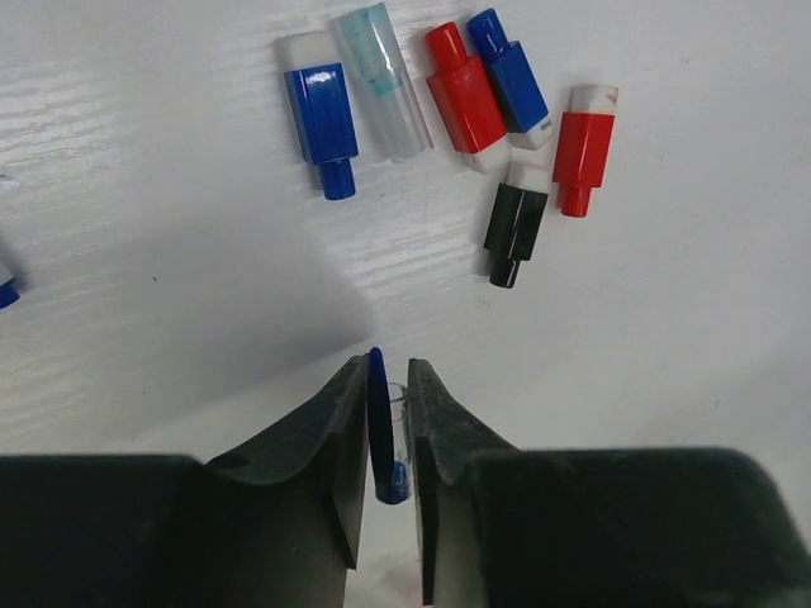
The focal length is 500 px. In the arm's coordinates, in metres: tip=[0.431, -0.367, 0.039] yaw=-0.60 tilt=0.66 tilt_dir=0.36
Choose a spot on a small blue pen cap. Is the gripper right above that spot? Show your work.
Small blue pen cap: pixel (380, 417)
Where the gripper would land: (369, 342)
Error right in the image ≈ -0.010 m, after correcting for the viewing angle (in raw pixels, the point is right of the landing spot)
Error up in the image ≈ -0.006 m
Image right, in the arm's axes = (cos(yaw), sin(yaw)) = (cos(-0.60), sin(-0.60)) = (0.825, -0.565)
Image up, in the arm's axes = (-sin(yaw), cos(yaw)) = (0.565, 0.825)
Move = error right · image right + error up · image up = -0.010 · (0.825, -0.565) + (-0.006) · (0.565, 0.825) = (-0.012, 0.001) m
Target = tip + move = (0.431, -0.367) + (-0.012, 0.001) = (0.419, -0.366) m
Length of the move = √((-0.012)² + 0.001²) = 0.012 m
Lined up (within 0.02 m)? 0.012 < 0.02, so yes
